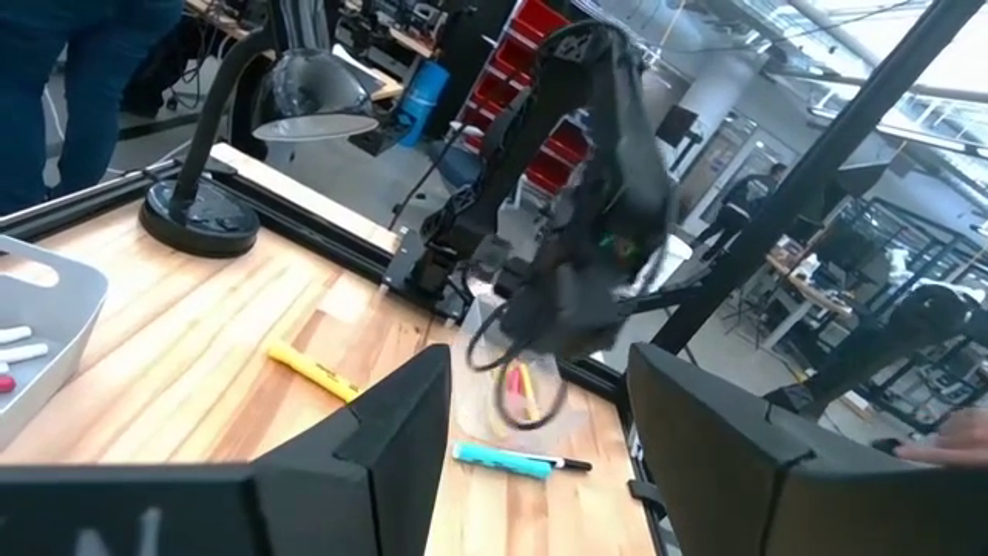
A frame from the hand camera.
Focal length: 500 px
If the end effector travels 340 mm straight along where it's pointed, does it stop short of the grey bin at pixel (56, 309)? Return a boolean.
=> false
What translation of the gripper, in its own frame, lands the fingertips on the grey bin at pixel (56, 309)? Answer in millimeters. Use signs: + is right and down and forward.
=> (-354, 95, 256)
